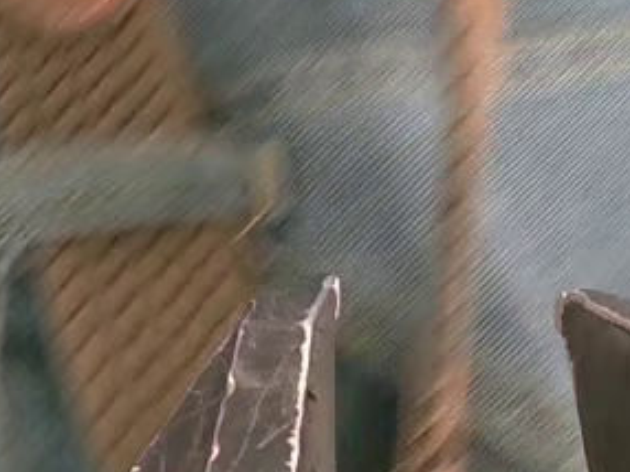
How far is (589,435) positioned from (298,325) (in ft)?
0.120

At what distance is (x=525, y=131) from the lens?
0.172m

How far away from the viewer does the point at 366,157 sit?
0.509 ft

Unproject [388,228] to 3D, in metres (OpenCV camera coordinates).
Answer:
(0.013, -0.001, 0.153)

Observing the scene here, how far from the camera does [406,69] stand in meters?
0.164

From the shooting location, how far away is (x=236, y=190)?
0.142 metres

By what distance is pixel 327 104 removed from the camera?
0.509ft

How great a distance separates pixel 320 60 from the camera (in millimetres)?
158

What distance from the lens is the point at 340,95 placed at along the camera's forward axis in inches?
6.18

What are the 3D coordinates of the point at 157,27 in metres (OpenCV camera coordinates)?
(-0.026, -0.035, 0.149)

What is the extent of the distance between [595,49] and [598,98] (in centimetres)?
1.1

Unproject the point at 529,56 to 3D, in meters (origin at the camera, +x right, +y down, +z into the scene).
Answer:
(0.044, -0.037, 0.177)

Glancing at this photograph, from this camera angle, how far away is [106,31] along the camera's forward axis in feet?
0.474

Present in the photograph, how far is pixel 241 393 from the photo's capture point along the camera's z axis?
72 millimetres
